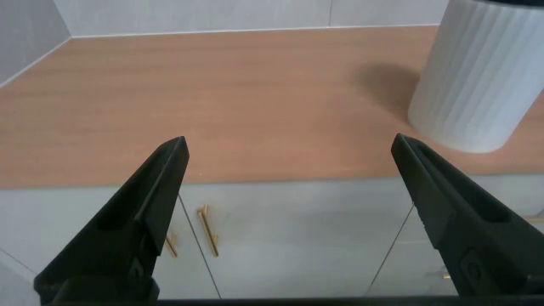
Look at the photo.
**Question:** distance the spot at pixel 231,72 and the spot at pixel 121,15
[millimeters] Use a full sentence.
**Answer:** The straight-line distance between the spot at pixel 231,72 and the spot at pixel 121,15 is 450 mm.

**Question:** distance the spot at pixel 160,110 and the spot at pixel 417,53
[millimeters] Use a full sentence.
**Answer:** The straight-line distance between the spot at pixel 160,110 and the spot at pixel 417,53 is 583 mm.

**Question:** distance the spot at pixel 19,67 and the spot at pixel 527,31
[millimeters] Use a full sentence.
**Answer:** The straight-line distance between the spot at pixel 19,67 and the spot at pixel 527,31 is 927 mm.

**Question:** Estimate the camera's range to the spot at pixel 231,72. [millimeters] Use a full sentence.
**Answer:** The camera depth at the spot at pixel 231,72 is 589 mm.

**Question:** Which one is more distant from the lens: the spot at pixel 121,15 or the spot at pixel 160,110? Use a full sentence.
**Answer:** In this photo, of the spot at pixel 121,15 and the spot at pixel 160,110, the more distant one is the spot at pixel 121,15.

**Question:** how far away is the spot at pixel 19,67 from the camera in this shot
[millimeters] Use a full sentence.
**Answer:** Measured from the camera, the spot at pixel 19,67 is 635 mm away.

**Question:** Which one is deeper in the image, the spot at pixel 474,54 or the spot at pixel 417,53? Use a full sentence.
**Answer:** Looking at the spot at pixel 417,53 and the spot at pixel 474,54, the one further back is the spot at pixel 417,53.

